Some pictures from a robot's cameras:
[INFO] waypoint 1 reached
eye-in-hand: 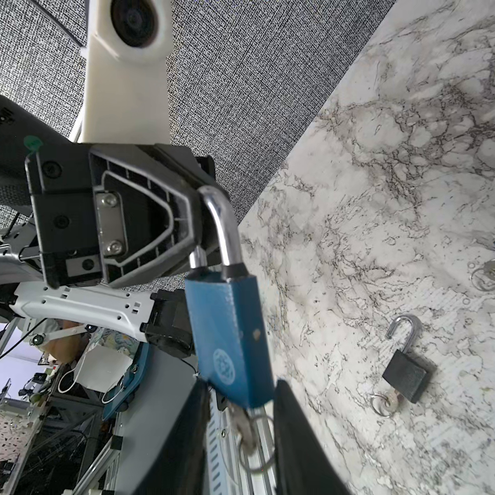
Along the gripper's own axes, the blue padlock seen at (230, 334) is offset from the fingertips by 0.003 metres to the left, 0.028 metres up and 0.002 metres back.
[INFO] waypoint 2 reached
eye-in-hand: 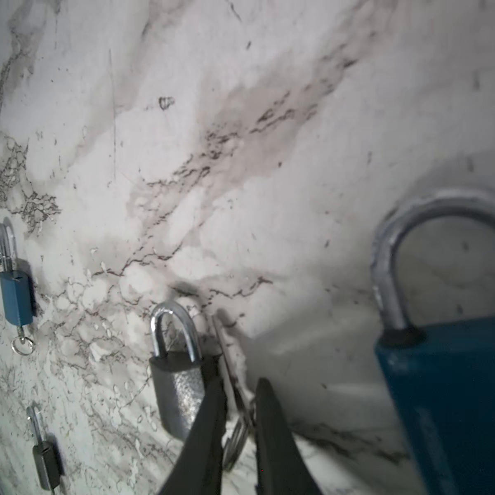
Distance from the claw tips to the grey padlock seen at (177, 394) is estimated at 0.028 metres.
